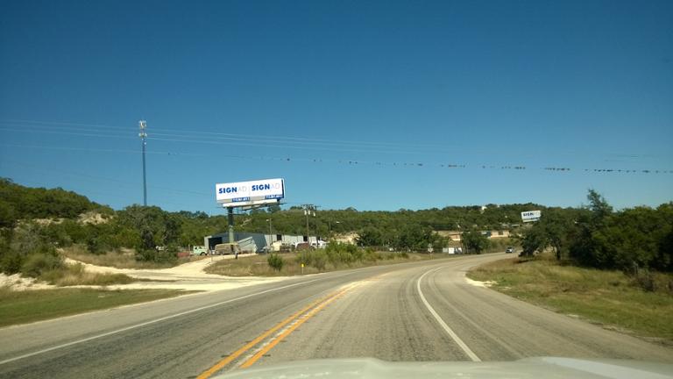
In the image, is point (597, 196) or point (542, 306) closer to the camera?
point (542, 306)

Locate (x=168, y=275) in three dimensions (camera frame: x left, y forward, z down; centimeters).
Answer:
(1759, 5159, 895)

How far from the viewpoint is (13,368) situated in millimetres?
8094

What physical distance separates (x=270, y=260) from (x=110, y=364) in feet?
145

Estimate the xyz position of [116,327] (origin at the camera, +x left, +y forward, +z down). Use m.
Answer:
(5.70, 12.77, 3.58)

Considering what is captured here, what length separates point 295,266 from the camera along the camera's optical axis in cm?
5497

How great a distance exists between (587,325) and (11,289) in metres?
33.6

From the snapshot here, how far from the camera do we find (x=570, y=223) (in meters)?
71.9

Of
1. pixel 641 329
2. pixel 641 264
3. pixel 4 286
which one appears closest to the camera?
pixel 641 329

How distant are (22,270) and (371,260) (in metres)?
50.2

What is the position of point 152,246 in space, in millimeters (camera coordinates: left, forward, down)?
(29109, 77688, 9058)

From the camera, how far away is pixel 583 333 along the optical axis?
34.6ft

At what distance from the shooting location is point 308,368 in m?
5.75

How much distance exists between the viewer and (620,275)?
4244 cm

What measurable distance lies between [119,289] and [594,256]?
49.4m

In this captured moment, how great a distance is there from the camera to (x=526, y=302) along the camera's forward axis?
61.0 ft

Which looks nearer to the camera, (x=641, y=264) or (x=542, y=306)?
(x=542, y=306)

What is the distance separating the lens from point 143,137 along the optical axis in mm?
60531

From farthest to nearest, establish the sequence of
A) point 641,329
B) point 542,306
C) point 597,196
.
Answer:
point 597,196, point 542,306, point 641,329

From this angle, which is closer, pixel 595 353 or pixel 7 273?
pixel 595 353

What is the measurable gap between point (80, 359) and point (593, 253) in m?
58.0

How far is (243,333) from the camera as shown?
436 inches

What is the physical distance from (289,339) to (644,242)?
4777 centimetres
